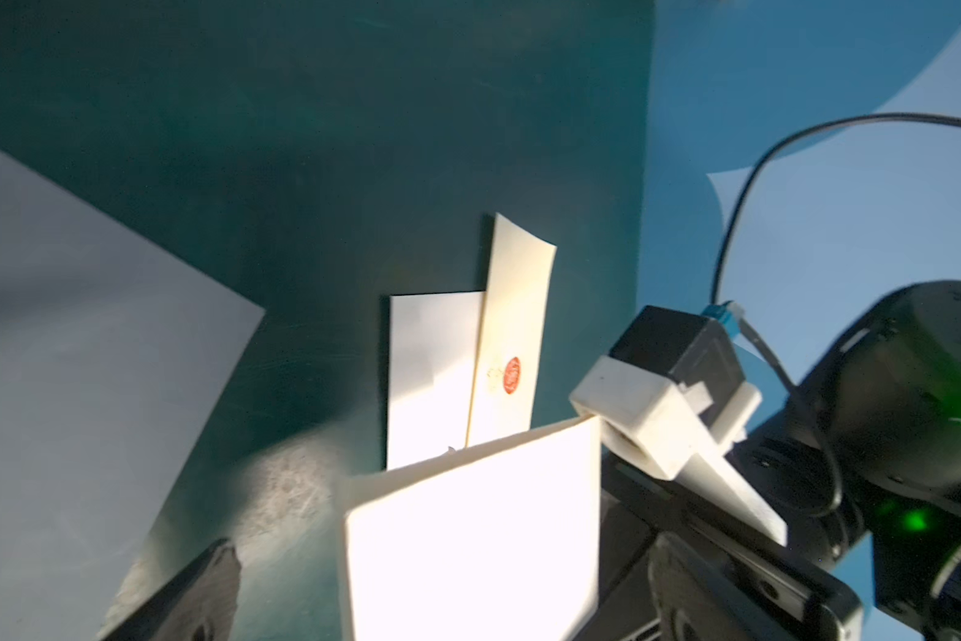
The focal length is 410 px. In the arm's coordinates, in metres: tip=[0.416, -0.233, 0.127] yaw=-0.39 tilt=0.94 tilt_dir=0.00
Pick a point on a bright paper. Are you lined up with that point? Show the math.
Bright paper: at (469, 548)
Going straight down, the gripper lands at: (406, 516)
Gap right in the image ≈ 0.019 m
Gap up in the image ≈ -0.016 m
Image right, in the arm's axes = (cos(yaw), sin(yaw)) = (cos(-0.39), sin(-0.39)) = (0.925, -0.380)
Image up, in the arm's axes = (-sin(yaw), cos(yaw)) = (0.380, 0.925)
Move = gap right × image right + gap up × image up = 0.019 × (0.925, -0.380) + (-0.016) × (0.380, 0.925) = (0.011, -0.022) m
New position = tip + move = (0.416, -0.233) + (0.011, -0.022) = (0.427, -0.255) m
Distance to move = √(0.011² + (-0.022)²) = 0.025 m
Lined up (within 0.02 m)? 0.025 ≥ 0.02, so no
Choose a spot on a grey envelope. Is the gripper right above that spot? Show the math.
Grey envelope: at (24, 388)
Going straight down, the gripper lands at: (406, 516)
Gap right in the image ≈ -0.055 m
Gap up in the image ≈ 0.025 m
Image right, in the arm's axes = (cos(yaw), sin(yaw)) = (cos(-0.39), sin(-0.39)) = (0.925, -0.380)
Image up, in the arm's axes = (-sin(yaw), cos(yaw)) = (0.380, 0.925)
Move = gap right × image right + gap up × image up = -0.055 × (0.925, -0.380) + 0.025 × (0.380, 0.925) = (-0.041, 0.044) m
New position = tip + move = (0.416, -0.233) + (-0.041, 0.044) = (0.375, -0.189) m
Distance to move = √((-0.041)² + 0.044²) = 0.060 m
Lined up (within 0.02 m)? 0.060 ≥ 0.02, so no
